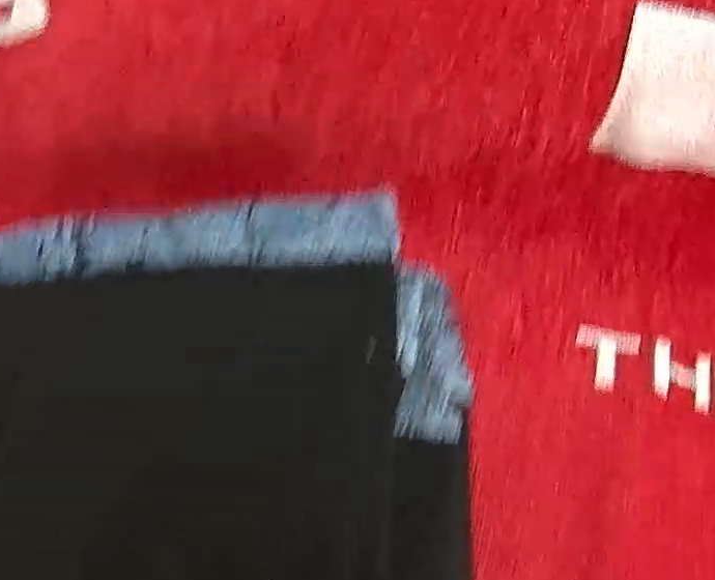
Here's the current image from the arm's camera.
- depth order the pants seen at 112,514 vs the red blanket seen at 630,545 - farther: The red blanket.
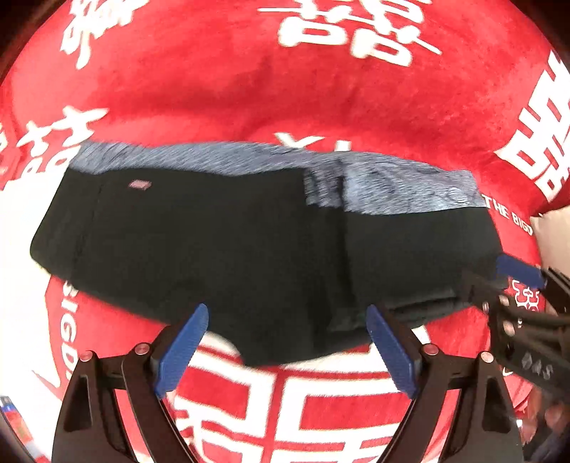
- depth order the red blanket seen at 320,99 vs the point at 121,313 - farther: The red blanket seen at 320,99.
